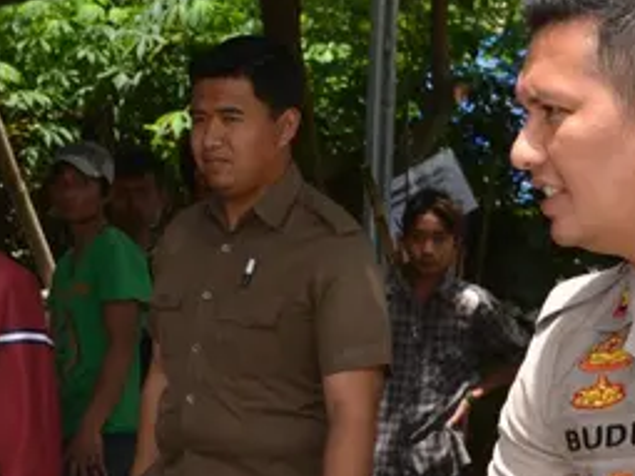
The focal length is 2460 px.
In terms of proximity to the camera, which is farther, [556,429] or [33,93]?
[33,93]

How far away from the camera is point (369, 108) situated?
268 inches

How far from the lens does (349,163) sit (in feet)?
35.9

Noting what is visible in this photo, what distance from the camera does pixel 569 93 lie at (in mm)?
3074

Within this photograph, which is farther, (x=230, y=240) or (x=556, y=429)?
(x=230, y=240)

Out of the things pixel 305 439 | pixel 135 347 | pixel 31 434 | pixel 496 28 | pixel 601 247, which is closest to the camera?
pixel 601 247

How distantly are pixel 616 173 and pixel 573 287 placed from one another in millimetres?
313

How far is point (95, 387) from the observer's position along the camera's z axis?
27.2 feet

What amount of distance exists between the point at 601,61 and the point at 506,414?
21.6 inches

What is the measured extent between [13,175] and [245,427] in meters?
3.97

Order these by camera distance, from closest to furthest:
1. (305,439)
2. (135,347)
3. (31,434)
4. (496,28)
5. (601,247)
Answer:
(601,247)
(31,434)
(305,439)
(135,347)
(496,28)

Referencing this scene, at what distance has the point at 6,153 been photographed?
30.3 feet

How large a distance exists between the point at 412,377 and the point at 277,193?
315 centimetres

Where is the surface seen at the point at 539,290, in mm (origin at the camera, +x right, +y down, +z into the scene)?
(1000, 236, 11121)

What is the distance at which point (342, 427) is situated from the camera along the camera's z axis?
5327 millimetres

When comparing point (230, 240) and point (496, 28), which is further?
point (496, 28)

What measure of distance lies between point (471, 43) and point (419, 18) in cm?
34

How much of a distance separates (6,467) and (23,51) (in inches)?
364

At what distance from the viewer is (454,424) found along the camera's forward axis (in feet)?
28.5

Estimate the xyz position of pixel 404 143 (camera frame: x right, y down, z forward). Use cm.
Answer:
(35, -38, 978)

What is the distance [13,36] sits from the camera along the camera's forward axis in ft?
44.1

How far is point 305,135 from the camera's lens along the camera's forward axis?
8.28 meters

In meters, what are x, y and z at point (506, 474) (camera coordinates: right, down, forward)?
(0.26, 0.32, 3.36)
